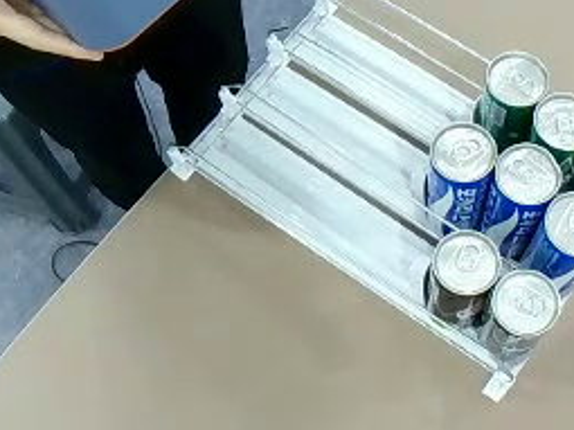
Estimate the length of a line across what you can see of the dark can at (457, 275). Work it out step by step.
Physical size ≈ 4.9 cm
Endpoints: (430, 266), (491, 287)
Size in pixels = sqrt((491 - 430)^2 + (287 - 266)^2) = 65 px
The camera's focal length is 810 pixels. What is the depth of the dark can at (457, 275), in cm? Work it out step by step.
Distance = focal length * physical size / size in pixels = 810 * 4.9 / 65 = 61.1 cm
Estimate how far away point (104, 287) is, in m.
0.742
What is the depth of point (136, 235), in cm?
75.7
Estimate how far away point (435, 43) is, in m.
0.809
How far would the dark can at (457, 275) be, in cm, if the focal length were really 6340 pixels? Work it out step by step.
Distance = focal length * physical size / size in pixels = 6340 * 4.9 / 65 = 477.9 cm
